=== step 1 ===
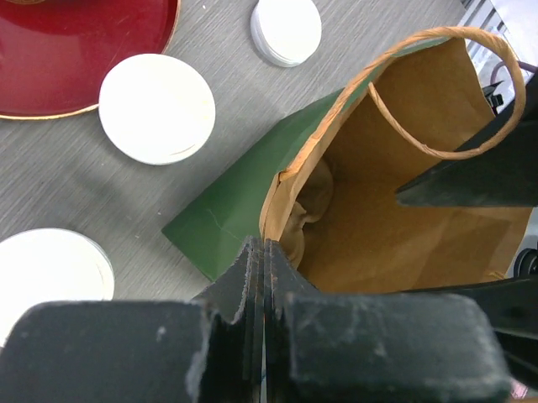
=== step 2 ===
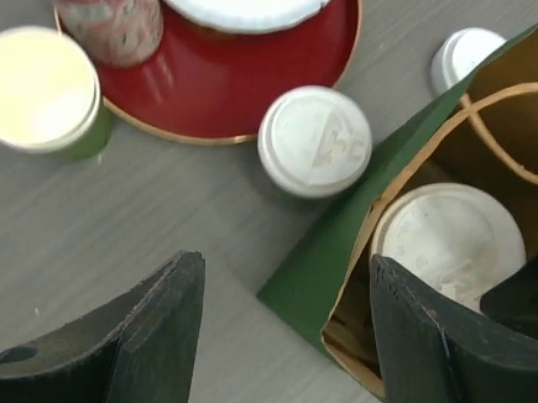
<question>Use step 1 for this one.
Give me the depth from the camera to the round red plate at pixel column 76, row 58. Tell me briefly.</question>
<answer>About 0.333 m.</answer>
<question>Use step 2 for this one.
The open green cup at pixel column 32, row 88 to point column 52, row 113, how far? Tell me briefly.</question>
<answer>They're about 0.023 m apart.</answer>
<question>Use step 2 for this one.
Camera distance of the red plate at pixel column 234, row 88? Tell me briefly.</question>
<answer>Depth: 0.498 m.</answer>
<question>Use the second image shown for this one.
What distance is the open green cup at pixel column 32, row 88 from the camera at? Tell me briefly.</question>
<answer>It's roughly 0.358 m from the lens.</answer>
